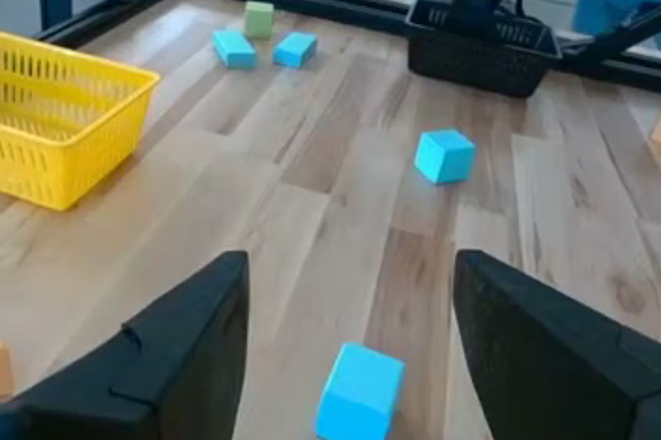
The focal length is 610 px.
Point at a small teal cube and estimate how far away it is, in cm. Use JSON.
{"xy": [358, 403], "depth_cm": 24.9}
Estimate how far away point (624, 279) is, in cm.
39.4
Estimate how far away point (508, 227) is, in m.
0.427
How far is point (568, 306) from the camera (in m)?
0.082
